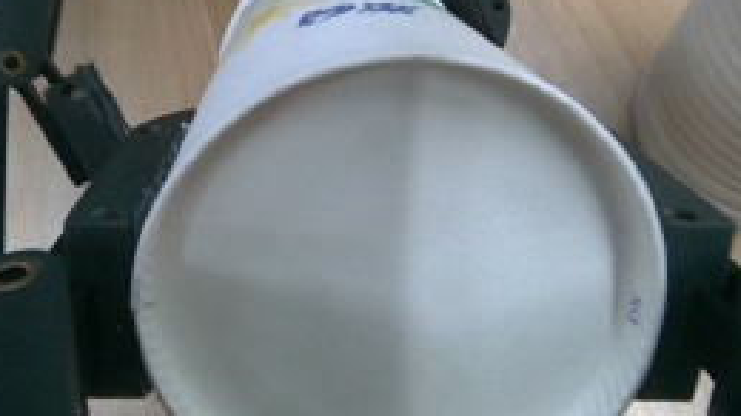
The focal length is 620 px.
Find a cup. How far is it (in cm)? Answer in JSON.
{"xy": [391, 260], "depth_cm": 6.8}
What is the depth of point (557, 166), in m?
0.067
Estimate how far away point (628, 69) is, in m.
0.214
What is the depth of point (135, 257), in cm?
7.0
